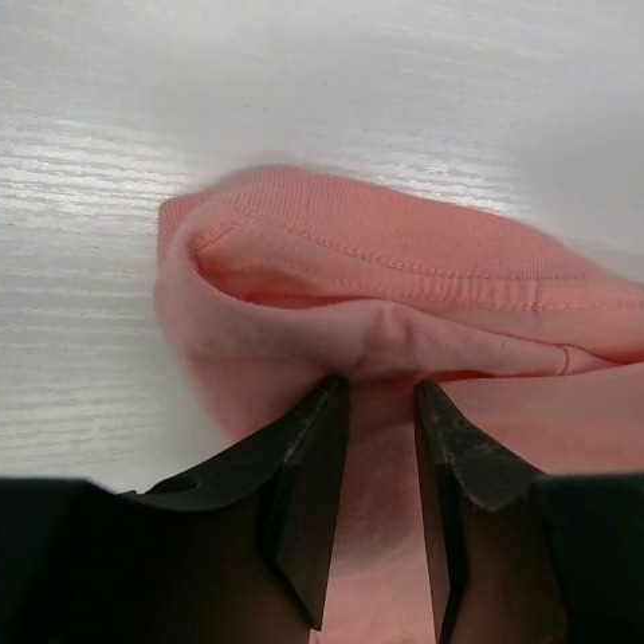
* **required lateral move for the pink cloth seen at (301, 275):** Left
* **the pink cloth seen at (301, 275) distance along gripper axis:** 15 millimetres
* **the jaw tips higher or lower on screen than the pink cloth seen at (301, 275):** Lower
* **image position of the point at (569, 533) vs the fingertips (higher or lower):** Lower
